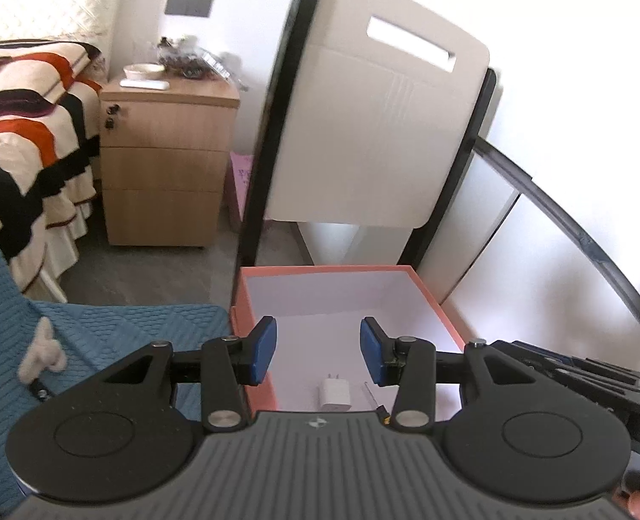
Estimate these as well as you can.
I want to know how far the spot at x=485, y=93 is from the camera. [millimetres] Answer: approx. 409 mm
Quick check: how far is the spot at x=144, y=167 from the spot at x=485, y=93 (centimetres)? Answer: approx. 90.4 cm
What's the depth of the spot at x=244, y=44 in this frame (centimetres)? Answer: approx. 102.7 cm
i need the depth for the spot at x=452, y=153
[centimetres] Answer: approx. 47.1 cm
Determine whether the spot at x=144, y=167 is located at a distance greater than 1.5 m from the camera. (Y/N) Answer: N
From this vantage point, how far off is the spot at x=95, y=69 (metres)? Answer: approx. 0.756 m
